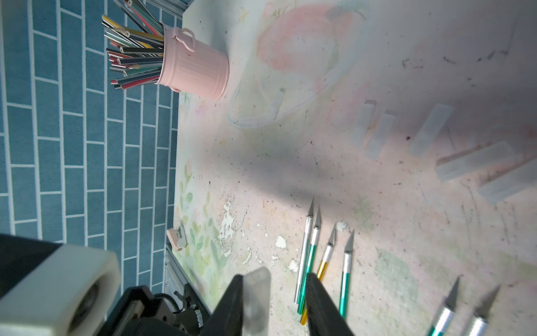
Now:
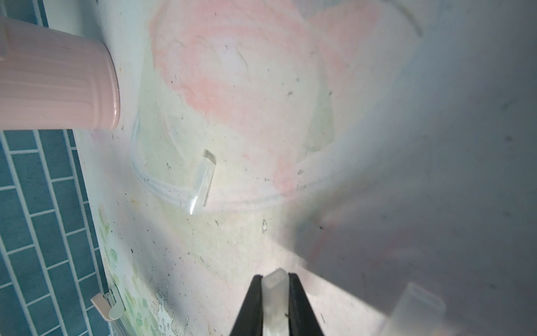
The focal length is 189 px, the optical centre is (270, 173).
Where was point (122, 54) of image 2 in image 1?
[236, 55]
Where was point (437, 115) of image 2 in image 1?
[370, 42]
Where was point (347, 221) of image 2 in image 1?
[343, 92]
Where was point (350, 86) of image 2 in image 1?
[344, 40]
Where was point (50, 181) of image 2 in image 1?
[156, 147]
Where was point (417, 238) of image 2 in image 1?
[367, 87]
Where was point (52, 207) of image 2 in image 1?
[153, 165]
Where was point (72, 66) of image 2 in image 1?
[214, 60]
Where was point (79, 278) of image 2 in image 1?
[155, 224]
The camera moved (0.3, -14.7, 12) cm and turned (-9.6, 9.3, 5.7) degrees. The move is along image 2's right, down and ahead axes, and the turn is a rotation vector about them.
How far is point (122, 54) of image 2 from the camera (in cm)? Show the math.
Same point in image 1: (236, 55)
Lens distortion: small, but non-square pixels can throw off triangulation
Depth ≈ 18.4 cm
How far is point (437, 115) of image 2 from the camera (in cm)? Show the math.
Same point in image 1: (370, 42)
Lens distortion: small, but non-square pixels can throw off triangulation
Depth ≈ 6.2 cm
